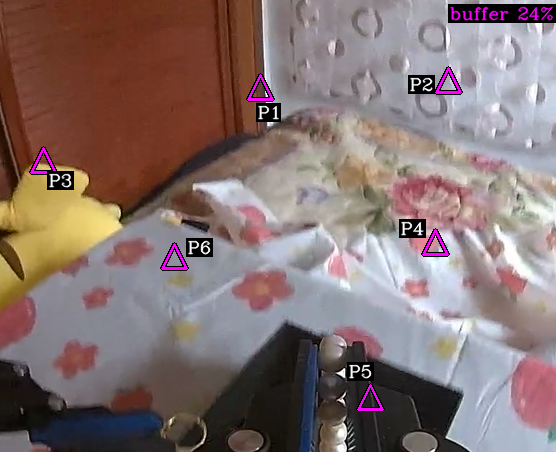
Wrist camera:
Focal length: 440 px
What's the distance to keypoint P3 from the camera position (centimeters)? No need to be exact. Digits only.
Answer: 86
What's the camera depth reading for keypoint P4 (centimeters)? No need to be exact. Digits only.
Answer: 89
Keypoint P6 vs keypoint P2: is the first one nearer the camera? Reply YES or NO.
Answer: YES
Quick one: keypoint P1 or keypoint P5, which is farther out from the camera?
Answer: keypoint P1
